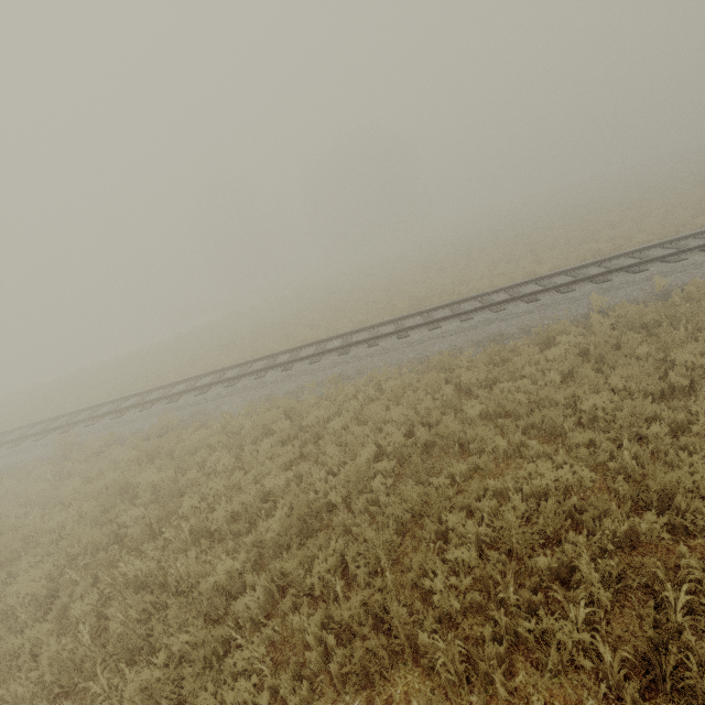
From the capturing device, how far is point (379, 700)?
147 inches

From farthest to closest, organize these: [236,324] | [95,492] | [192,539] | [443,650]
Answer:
[236,324] > [95,492] > [192,539] > [443,650]

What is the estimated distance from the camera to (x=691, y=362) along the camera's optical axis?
6.73 metres

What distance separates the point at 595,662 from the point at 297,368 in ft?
34.2

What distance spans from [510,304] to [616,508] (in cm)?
858

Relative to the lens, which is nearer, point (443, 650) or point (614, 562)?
point (443, 650)

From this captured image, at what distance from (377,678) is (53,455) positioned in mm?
13100

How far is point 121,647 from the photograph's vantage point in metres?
4.88

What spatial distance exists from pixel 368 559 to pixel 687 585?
11.2 ft

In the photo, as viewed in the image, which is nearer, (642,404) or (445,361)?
(642,404)

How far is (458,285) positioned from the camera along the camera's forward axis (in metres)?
17.7

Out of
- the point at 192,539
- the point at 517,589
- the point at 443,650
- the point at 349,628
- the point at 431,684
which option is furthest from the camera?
the point at 192,539

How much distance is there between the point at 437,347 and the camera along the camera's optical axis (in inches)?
428

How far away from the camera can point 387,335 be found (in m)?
12.5

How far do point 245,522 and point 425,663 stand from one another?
162 inches
